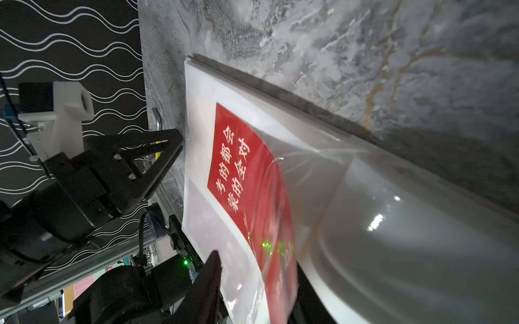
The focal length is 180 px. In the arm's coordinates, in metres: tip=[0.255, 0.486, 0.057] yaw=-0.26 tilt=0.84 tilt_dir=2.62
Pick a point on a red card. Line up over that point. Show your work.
Red card: pixel (246, 184)
Where the gripper would land: (267, 251)
Gap right in the image ~ -0.043 m
Gap up in the image ~ 0.020 m
Image right, in the arm's axes = (cos(yaw), sin(yaw)) = (cos(-0.26), sin(-0.26)) = (0.966, -0.257)
Image up, in the arm's axes = (-sin(yaw), cos(yaw)) = (0.257, 0.966)
Move = gap right * image right + gap up * image up = -0.043 * (0.966, -0.257) + 0.020 * (0.257, 0.966) = (-0.036, 0.030) m
New position = tip + move = (0.255, 0.486) + (-0.036, 0.030) = (0.219, 0.516) m
Distance to move = sqrt((-0.036)**2 + 0.030**2) = 0.047 m
Lined up before moving (within 0.02 m)? 0.047 >= 0.02, so no
